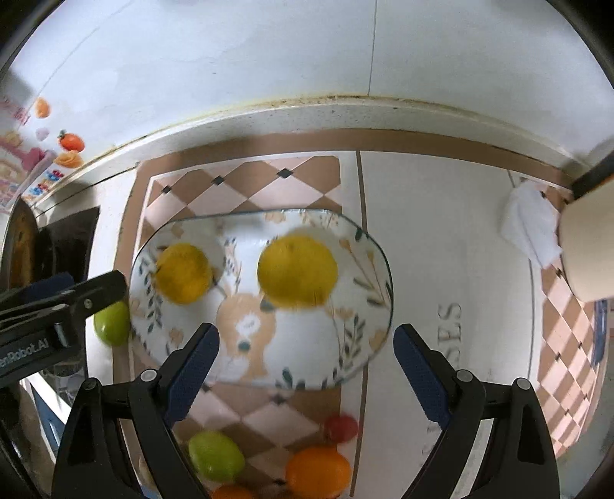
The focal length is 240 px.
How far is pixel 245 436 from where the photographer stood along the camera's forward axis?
0.20 meters

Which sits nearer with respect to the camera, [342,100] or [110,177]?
[342,100]

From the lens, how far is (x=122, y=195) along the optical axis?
289 mm

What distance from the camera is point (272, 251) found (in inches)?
6.70

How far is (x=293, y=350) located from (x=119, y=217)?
32.5cm

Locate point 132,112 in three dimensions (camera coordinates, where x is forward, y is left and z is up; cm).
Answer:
(20.0, 22.4, 19.2)

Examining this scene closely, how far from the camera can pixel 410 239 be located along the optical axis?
22.5 cm

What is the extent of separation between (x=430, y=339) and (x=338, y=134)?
252 millimetres

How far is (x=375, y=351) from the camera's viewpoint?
0.18 metres

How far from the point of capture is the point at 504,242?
20.9cm

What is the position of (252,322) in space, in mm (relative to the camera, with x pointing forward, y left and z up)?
(219, 51, -59)

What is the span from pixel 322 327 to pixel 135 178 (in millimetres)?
355

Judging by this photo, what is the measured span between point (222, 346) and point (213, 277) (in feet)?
0.23

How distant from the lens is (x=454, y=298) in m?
0.21

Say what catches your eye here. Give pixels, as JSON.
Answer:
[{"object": "cream-coloured container", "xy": [589, 246]}, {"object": "white wall", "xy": [307, 50]}, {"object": "crumpled white cloth", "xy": [532, 227]}]

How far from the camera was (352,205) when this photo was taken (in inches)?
9.41

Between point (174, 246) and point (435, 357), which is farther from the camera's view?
point (174, 246)

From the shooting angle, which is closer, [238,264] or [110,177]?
[238,264]
